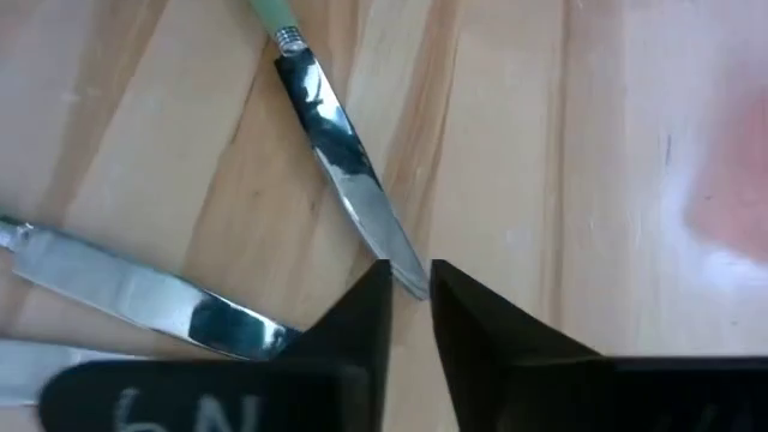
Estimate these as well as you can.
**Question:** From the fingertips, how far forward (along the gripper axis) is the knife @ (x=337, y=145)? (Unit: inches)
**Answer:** About 1.8 in along the axis.

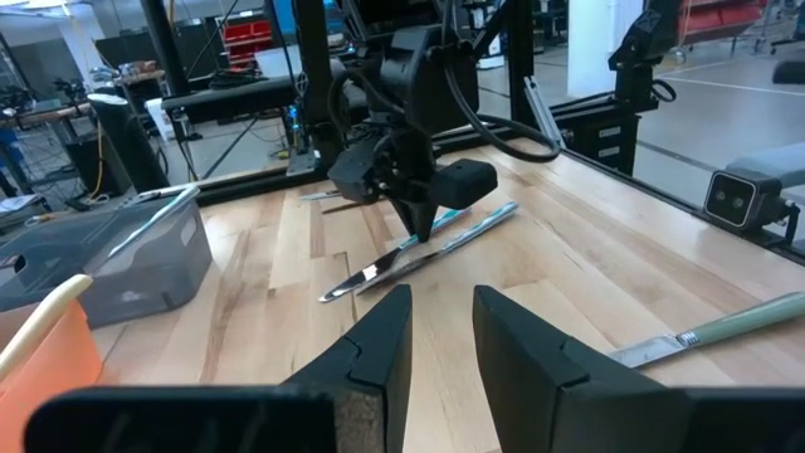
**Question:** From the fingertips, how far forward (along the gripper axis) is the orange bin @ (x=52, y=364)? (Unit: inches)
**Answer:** About 5.6 in along the axis.

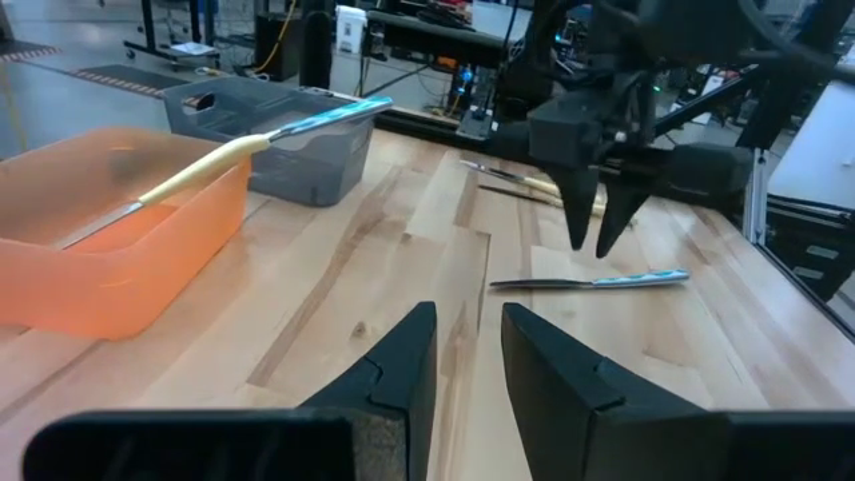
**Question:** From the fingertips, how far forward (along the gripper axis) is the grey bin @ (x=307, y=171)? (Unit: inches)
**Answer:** About 13.2 in along the axis.

